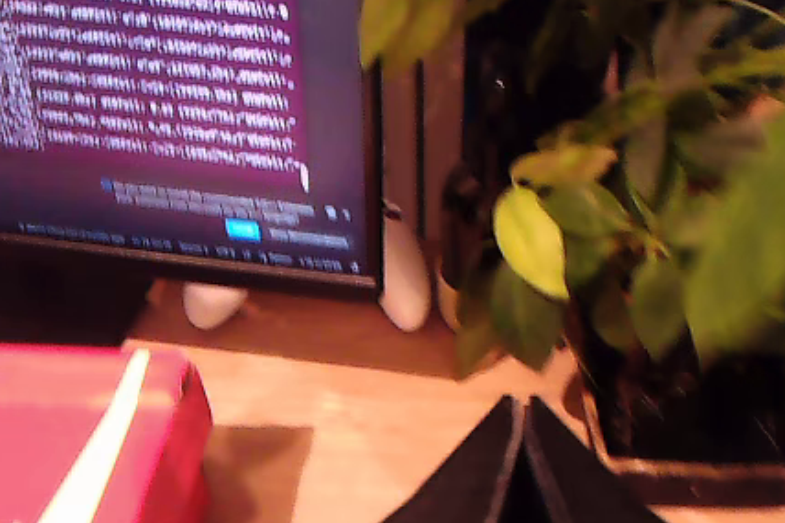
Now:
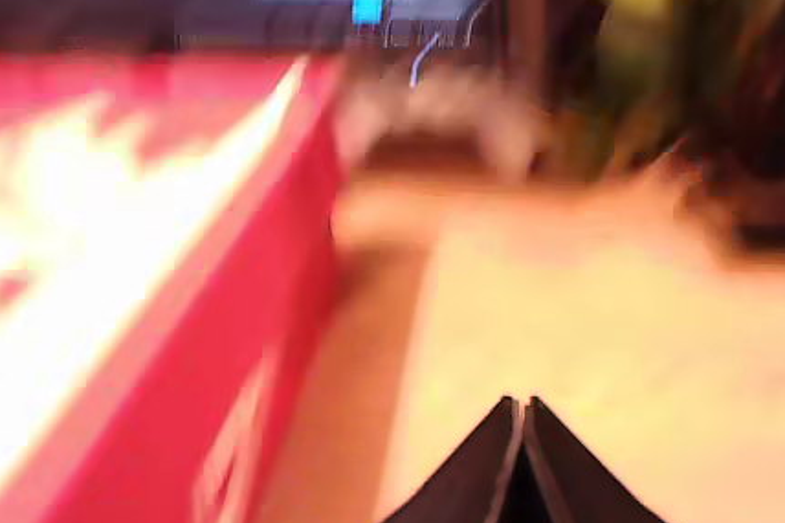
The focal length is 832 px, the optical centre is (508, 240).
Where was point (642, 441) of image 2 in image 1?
out of view
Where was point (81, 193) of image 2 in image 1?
out of view
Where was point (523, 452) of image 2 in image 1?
on the gripper
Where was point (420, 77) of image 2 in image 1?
hidden
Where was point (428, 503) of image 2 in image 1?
on the gripper
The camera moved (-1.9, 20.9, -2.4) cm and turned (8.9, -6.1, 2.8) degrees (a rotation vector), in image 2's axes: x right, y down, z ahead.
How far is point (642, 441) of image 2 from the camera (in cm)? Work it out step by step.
Match in image 1: out of view, so can't triangulate
Estimated depth ≈ 33.5 cm
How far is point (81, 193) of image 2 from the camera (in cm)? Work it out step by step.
Match in image 1: out of view, so can't triangulate
Estimated depth ≈ 30.5 cm
